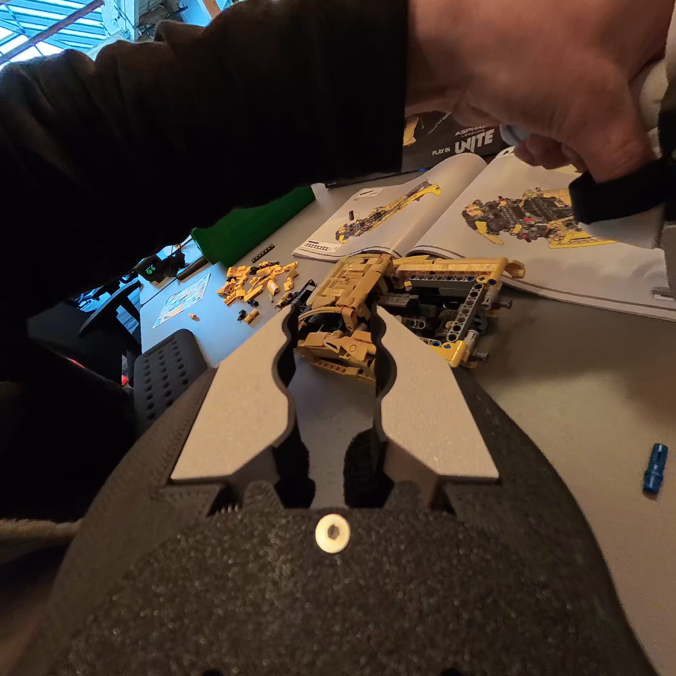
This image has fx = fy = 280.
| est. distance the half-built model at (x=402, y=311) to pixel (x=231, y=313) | 33.5 cm. |
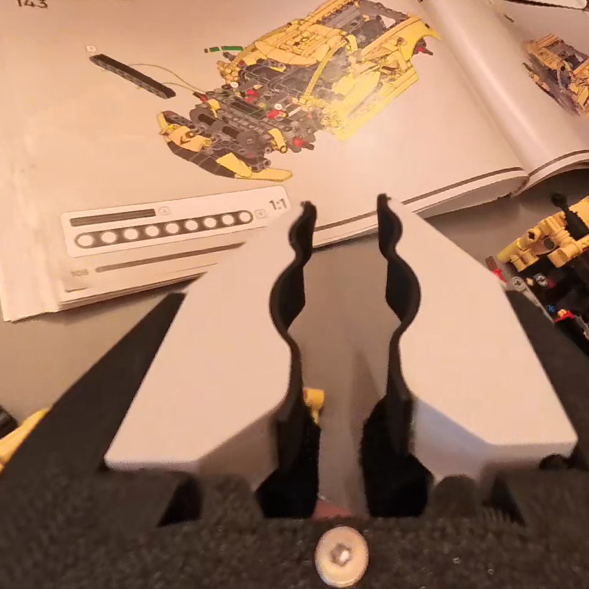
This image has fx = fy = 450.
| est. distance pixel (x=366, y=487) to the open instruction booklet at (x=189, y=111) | 19.0 cm. |
